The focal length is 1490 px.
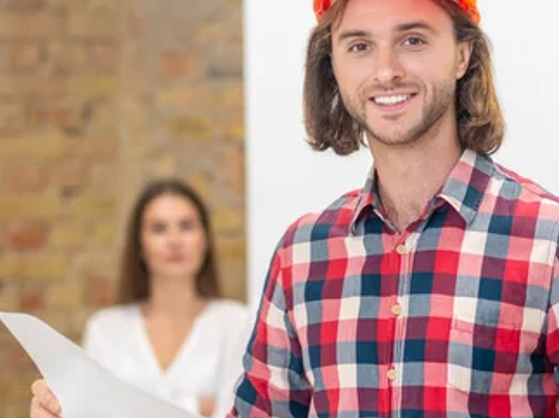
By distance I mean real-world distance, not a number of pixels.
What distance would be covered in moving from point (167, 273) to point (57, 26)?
3.61ft

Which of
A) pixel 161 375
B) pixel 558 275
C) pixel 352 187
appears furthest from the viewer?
pixel 161 375

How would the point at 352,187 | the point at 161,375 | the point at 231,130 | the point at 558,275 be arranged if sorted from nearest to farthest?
the point at 558,275
the point at 352,187
the point at 161,375
the point at 231,130

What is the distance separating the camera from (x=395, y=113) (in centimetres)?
165

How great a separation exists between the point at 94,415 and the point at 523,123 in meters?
1.36

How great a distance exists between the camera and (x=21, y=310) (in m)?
4.48

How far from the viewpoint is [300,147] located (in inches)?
114

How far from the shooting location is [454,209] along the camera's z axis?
65.6 inches

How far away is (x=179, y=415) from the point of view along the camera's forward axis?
1429mm

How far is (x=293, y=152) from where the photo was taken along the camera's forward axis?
292 cm

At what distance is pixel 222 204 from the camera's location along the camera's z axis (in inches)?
177

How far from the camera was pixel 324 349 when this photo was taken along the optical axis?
67.0 inches

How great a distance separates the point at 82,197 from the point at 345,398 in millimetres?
3055

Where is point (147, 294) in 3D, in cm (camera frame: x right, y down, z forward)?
(-34, 22, 391)

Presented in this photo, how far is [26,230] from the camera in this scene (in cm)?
449

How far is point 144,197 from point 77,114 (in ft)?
2.63

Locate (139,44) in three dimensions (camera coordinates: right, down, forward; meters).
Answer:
(-0.44, -0.52, 4.67)

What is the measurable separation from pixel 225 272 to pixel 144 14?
85 centimetres

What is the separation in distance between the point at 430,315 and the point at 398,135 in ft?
0.67

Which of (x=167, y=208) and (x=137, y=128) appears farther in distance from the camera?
(x=137, y=128)

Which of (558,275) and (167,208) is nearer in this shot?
(558,275)

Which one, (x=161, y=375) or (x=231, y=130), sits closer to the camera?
(x=161, y=375)

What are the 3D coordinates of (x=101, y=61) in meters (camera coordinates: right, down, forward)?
(-0.56, -0.46, 4.68)
